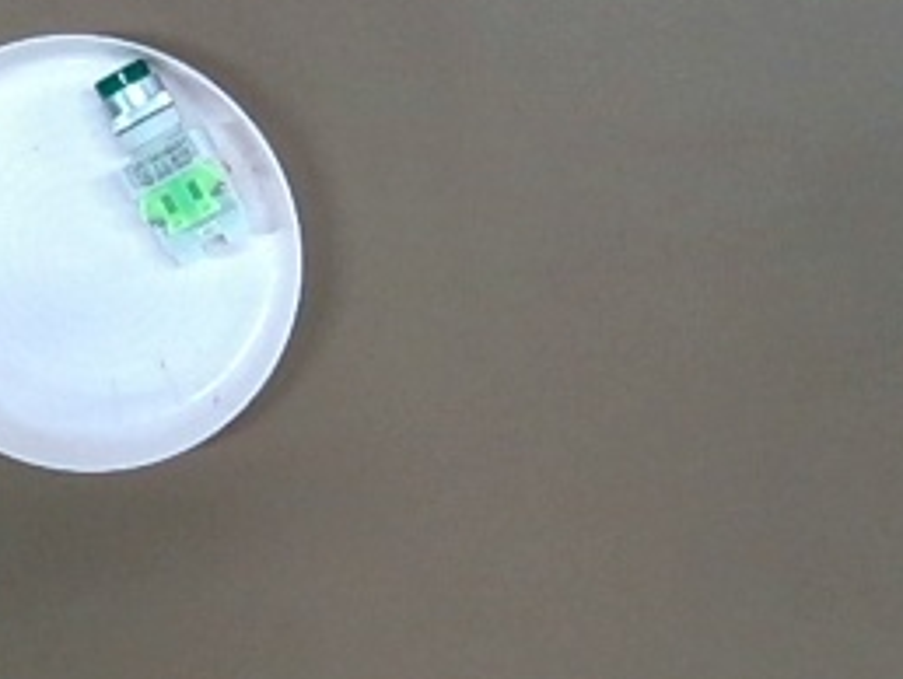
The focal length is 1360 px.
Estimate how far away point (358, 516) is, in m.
0.590
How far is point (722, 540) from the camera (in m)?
0.581
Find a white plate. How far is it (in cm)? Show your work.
Location: (36, 316)
Endpoints: (82, 36), (82, 470)
Size in the image = 470 − 36 = 434 px
Actual size ≈ 18.5 cm
Depth = focal length × actual size / size in the image = 1360 × 18.5 / 434 = 58.0 cm
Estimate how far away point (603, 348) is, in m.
0.570
